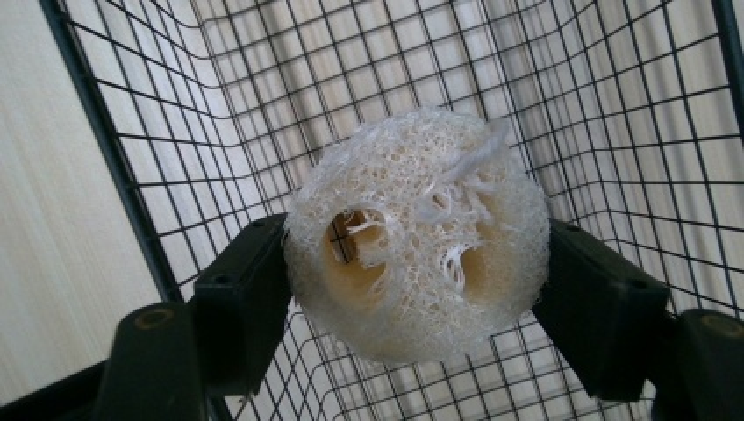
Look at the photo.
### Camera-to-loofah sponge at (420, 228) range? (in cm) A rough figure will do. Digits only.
8

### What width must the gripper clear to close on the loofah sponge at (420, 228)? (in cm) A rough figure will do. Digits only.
6

